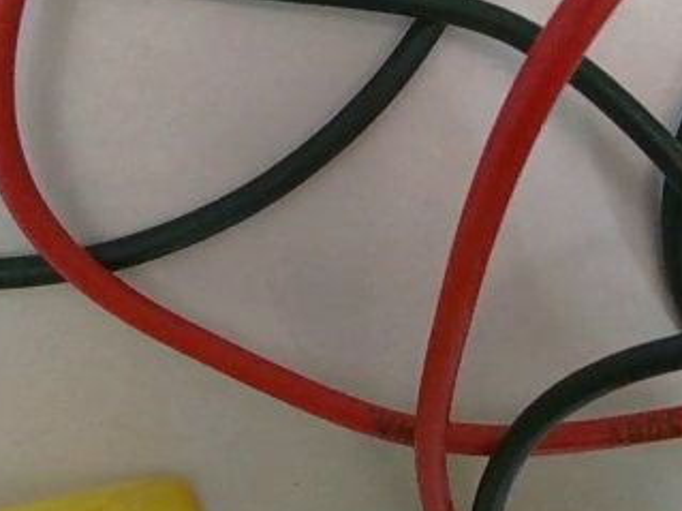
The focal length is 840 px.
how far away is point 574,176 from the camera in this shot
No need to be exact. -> ~9 cm
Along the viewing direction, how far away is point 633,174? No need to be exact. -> ~9 cm
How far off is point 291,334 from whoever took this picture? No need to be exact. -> ~9 cm
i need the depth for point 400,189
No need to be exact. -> ~9 cm
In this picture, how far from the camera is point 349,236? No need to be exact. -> ~9 cm
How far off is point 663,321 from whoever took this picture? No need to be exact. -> ~9 cm
